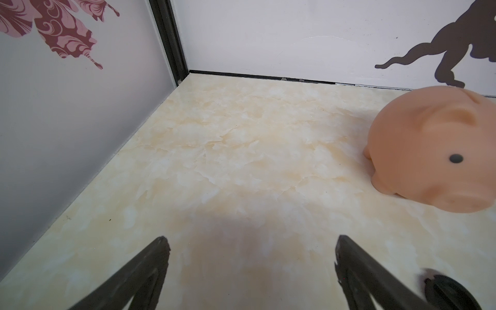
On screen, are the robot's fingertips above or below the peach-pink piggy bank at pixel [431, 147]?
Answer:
below
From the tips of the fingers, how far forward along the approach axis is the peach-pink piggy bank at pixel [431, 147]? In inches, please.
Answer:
2.7
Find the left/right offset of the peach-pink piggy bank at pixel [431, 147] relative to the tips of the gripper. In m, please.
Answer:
0.153 right
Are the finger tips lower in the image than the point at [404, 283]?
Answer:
no
